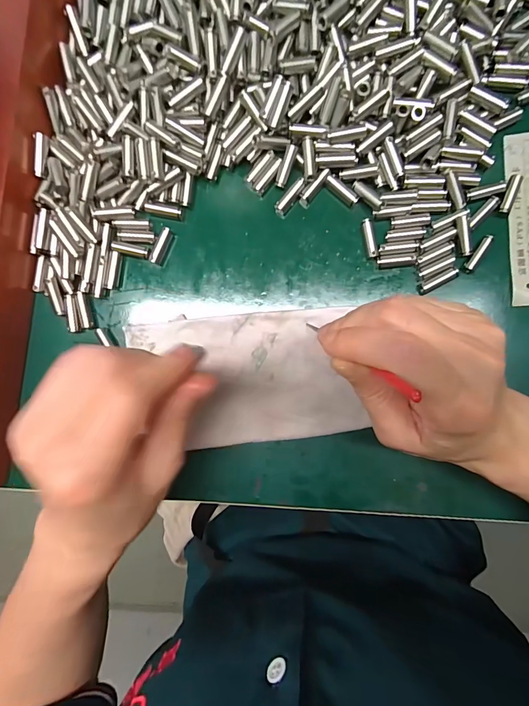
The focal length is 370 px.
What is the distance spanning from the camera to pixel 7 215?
0.253m

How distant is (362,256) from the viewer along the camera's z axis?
244 mm

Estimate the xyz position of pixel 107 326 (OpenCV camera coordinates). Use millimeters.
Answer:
(-106, -17, 264)

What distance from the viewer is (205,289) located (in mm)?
258

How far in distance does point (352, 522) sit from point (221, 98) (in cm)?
34.7

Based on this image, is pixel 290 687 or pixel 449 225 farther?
pixel 449 225

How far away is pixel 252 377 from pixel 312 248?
9.6cm

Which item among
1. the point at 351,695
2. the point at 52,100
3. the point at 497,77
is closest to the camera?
the point at 351,695

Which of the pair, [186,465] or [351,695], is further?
[186,465]

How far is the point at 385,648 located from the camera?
0.174 m

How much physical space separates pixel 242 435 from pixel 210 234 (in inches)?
5.47

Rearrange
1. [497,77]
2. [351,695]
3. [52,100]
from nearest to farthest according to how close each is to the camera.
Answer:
[351,695] < [497,77] < [52,100]

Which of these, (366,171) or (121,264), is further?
(121,264)

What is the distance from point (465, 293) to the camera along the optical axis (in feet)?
0.778

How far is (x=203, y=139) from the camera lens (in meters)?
0.248

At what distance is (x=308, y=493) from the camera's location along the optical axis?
246 mm

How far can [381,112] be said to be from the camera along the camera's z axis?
0.230 meters

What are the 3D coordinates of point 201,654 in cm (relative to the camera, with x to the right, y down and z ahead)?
(-3.3, 16.1, 19.2)

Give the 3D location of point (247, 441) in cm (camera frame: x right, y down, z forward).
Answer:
(-1.0, 6.1, 24.9)

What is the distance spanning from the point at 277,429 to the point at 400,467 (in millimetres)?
87

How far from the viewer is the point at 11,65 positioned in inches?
9.26

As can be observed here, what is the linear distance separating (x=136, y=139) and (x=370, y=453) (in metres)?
0.249

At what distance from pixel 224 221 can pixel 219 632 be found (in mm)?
253
